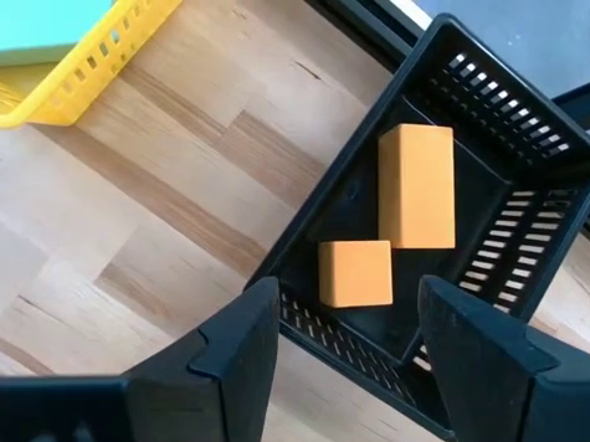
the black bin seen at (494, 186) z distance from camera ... 238 mm
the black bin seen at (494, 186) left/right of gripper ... right
